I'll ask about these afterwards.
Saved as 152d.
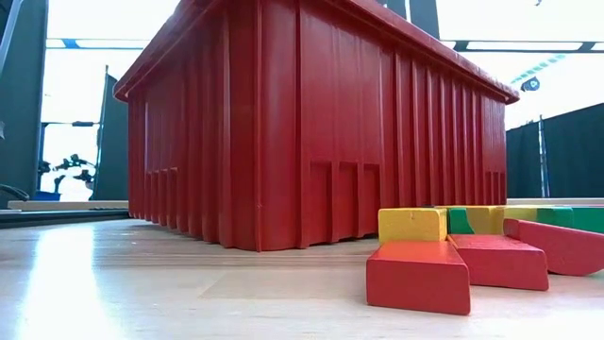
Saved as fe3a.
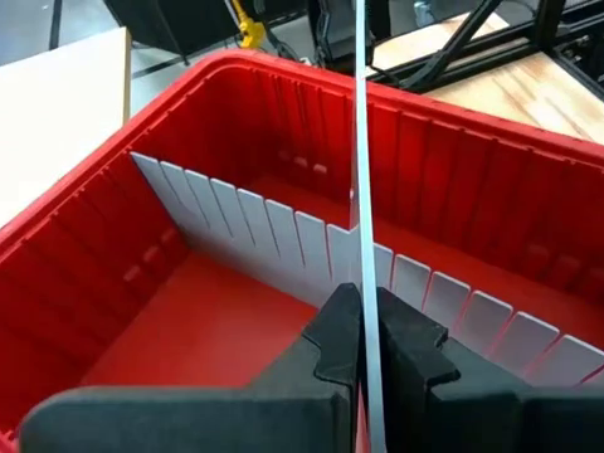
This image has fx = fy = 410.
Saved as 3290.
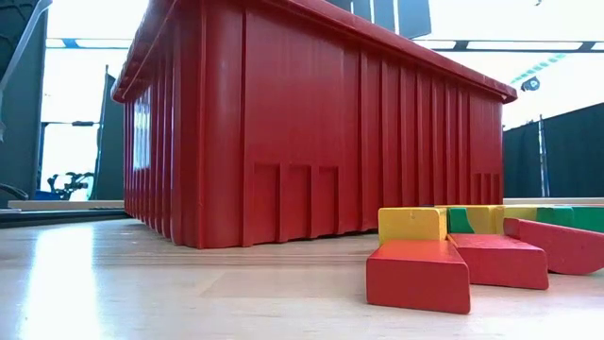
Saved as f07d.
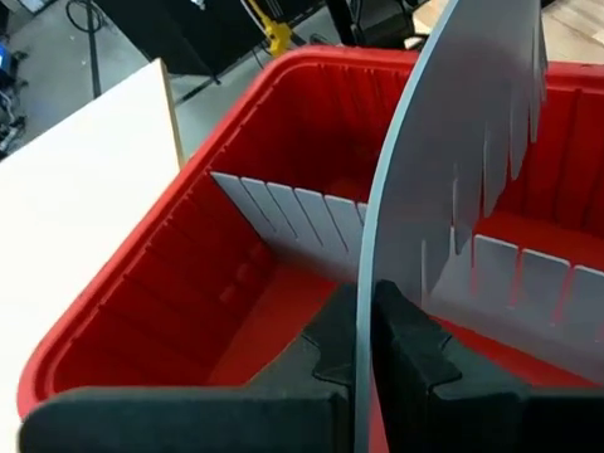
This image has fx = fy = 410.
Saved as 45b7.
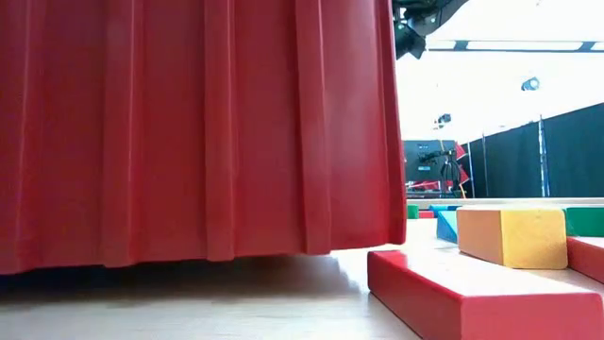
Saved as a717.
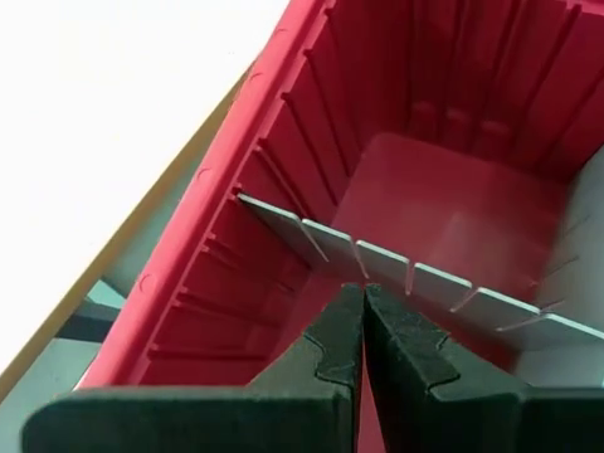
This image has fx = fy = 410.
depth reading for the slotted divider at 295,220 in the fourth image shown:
41 centimetres
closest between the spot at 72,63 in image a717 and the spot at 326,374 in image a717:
the spot at 326,374 in image a717
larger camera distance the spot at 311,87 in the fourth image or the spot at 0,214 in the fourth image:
the spot at 0,214 in the fourth image
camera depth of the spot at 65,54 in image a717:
54 centimetres
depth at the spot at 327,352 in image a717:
7 centimetres
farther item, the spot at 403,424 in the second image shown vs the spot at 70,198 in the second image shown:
the spot at 70,198 in the second image shown
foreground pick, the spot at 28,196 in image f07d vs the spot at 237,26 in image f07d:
the spot at 28,196 in image f07d
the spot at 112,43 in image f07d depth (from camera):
358 centimetres
